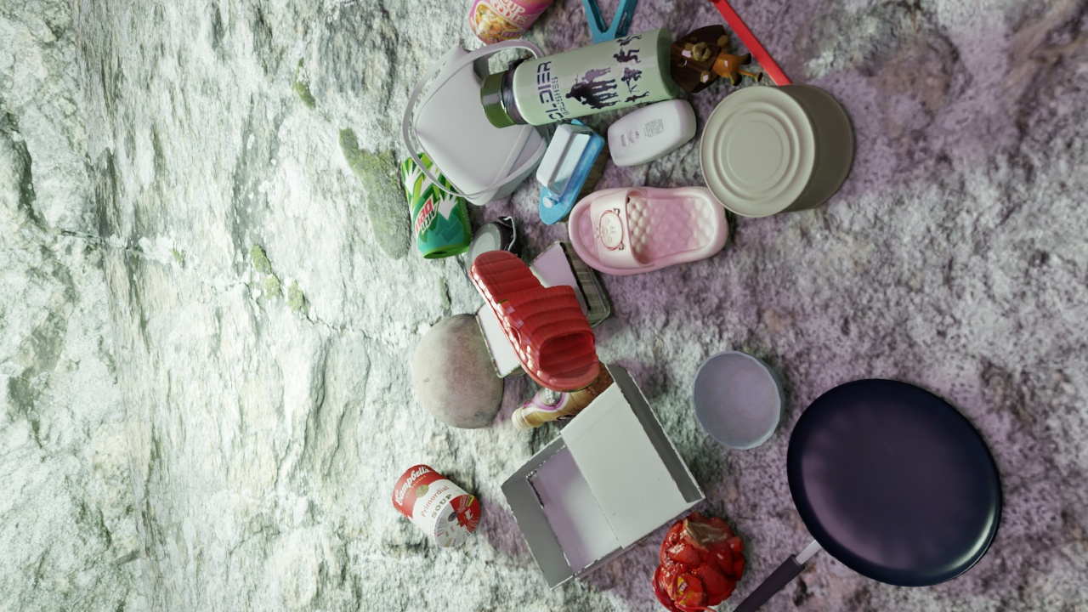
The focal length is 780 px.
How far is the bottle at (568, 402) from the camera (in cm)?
102.5
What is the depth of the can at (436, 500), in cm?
121.4
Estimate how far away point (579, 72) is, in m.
0.861
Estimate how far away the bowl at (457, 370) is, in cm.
117.2
